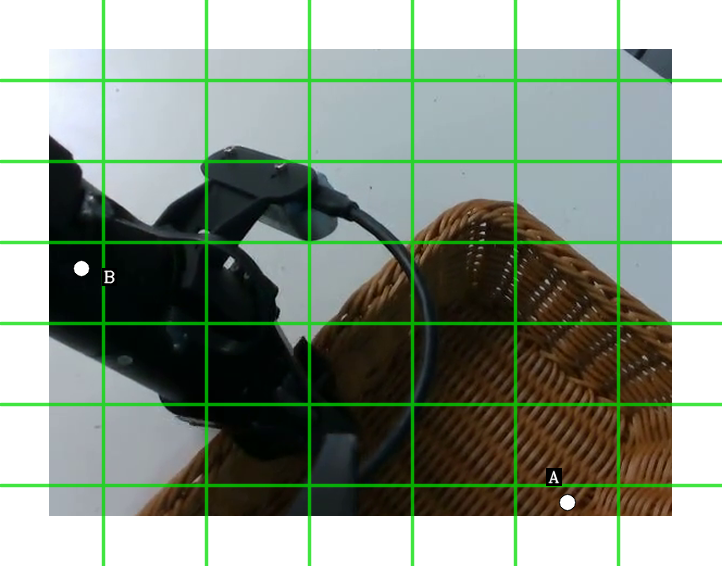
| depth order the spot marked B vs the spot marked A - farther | The spot marked A |
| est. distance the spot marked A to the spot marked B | 28.7 centimetres |
